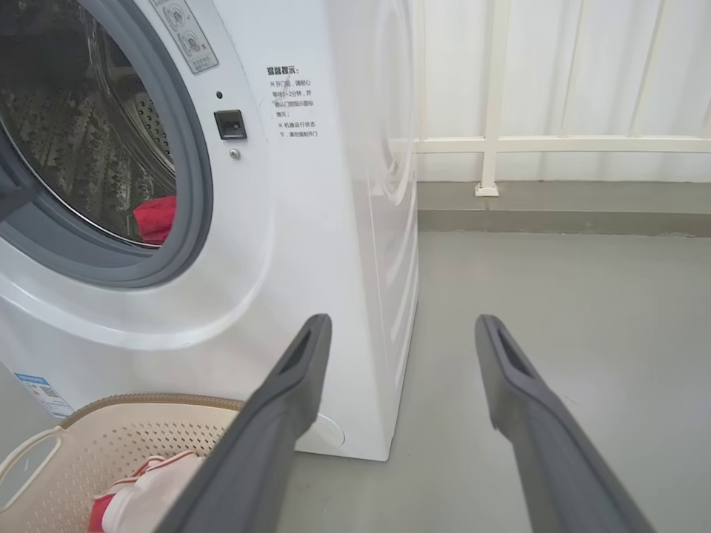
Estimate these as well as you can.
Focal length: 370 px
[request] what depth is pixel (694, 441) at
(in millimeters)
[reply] It's 462 millimeters away.
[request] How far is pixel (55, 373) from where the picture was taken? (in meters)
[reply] 0.547 meters.
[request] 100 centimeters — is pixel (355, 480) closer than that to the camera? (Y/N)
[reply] Y
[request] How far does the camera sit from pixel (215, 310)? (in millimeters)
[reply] Its depth is about 418 millimeters.
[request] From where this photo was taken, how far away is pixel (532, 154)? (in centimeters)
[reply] Roughly 116.7 centimeters from the viewpoint.
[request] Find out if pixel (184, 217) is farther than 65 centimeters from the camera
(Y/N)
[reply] N
